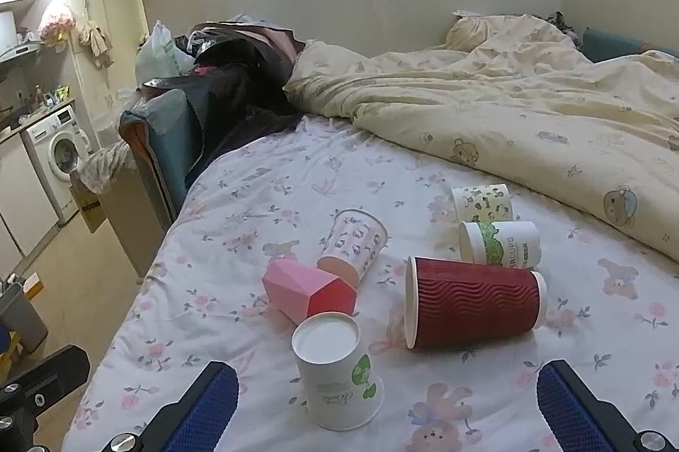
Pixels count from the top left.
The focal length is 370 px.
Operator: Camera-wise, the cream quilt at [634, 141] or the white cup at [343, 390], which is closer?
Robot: white cup
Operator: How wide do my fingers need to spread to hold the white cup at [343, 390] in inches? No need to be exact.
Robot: 2
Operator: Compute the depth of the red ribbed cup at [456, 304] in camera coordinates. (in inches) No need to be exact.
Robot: 12
